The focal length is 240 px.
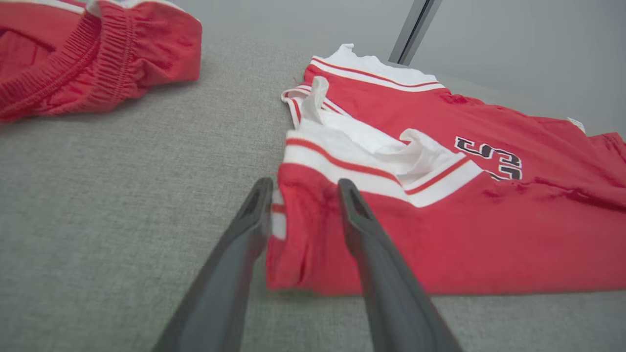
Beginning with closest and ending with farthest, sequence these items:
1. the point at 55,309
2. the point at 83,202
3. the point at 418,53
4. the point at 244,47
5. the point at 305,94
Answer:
the point at 55,309
the point at 83,202
the point at 305,94
the point at 244,47
the point at 418,53

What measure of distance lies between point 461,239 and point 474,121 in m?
0.168

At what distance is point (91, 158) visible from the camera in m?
0.135

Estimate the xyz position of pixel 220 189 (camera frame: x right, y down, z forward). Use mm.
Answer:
(-53, 12, 139)

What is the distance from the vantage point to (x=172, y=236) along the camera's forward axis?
11.7 centimetres

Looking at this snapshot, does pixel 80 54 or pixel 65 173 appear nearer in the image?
pixel 65 173

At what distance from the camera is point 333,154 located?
0.158 metres

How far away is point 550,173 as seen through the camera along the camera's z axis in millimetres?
219

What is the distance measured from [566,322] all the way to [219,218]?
211mm

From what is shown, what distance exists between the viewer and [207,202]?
132 mm

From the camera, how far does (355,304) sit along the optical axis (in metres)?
0.120

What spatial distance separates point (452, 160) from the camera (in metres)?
0.178

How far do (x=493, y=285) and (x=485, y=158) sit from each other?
0.401 ft

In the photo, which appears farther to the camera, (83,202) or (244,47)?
(244,47)

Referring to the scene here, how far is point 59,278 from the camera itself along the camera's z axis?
0.096 metres

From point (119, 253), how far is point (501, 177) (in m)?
0.267

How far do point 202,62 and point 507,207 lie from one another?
0.960ft

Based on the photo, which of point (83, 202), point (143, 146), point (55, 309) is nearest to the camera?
point (55, 309)

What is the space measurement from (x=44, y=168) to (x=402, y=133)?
0.242 meters

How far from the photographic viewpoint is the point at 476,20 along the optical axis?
0.596 meters

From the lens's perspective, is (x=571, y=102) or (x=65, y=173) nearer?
(x=65, y=173)

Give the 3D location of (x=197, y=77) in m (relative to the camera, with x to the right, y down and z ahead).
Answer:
(-0.095, -0.077, 0.198)

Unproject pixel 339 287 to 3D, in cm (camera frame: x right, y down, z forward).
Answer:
(1.3, 5.9, 11.9)
